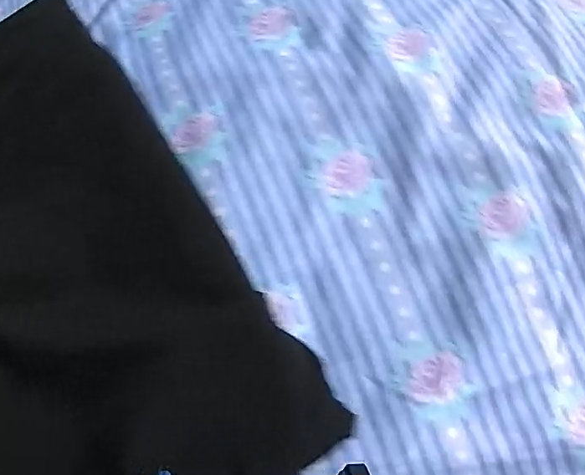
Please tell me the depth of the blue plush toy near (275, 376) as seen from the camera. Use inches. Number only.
No blue plush toy in this image

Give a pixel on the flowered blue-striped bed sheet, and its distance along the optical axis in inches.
(536, 181), 7.8 inches

